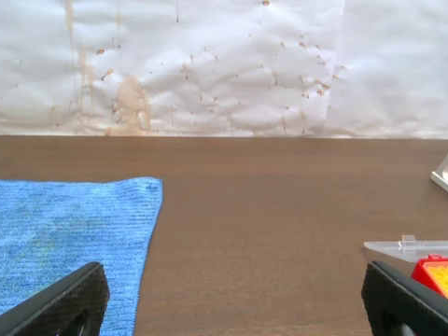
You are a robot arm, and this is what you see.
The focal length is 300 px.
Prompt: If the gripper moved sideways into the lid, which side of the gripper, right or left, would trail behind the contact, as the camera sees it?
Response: Left

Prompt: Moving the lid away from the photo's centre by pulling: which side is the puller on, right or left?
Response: Right

